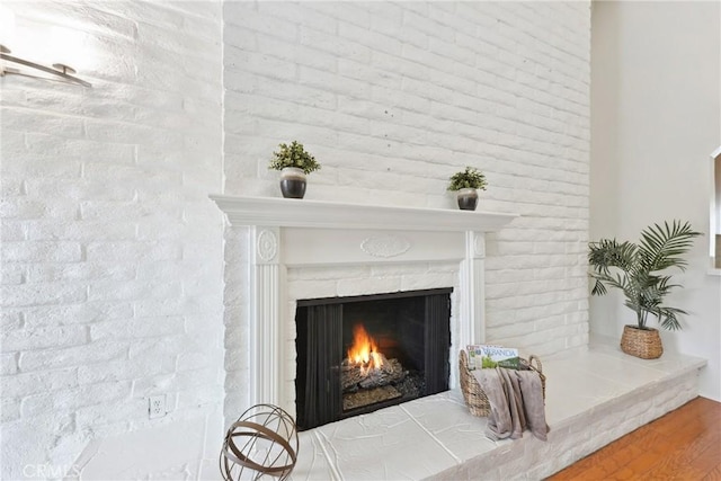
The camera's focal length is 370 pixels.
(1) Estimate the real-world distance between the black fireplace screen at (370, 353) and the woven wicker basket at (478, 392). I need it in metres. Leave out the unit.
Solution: 0.59
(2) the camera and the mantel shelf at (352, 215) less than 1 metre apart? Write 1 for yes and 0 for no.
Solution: 0
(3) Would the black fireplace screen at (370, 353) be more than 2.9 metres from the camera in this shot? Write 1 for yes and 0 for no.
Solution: 0
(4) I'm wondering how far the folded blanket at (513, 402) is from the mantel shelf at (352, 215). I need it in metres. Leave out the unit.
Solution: 1.15
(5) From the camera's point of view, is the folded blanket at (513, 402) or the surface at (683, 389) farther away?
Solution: surface at (683, 389)
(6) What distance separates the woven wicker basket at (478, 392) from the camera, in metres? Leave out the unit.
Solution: 1.80
